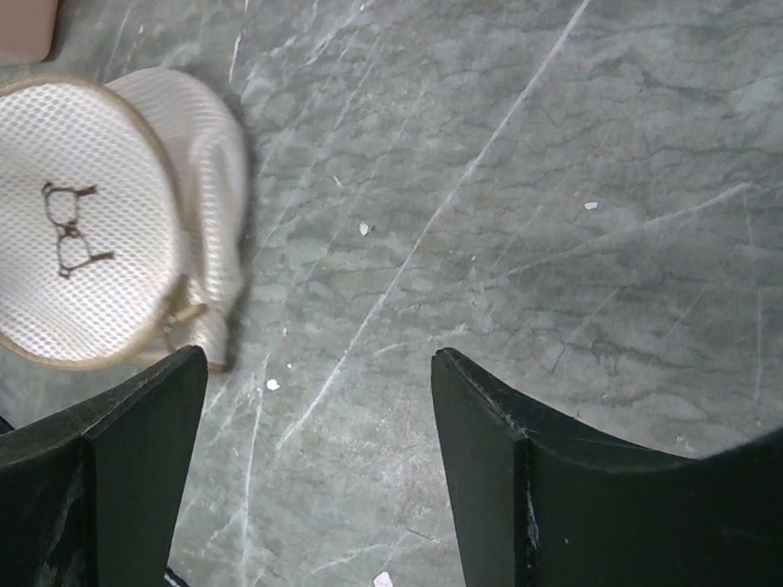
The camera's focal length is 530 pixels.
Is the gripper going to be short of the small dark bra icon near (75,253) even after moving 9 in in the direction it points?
no
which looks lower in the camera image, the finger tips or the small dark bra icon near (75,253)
the finger tips
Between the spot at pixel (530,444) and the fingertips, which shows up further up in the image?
the fingertips
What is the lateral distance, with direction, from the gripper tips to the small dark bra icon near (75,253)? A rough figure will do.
left 15 cm
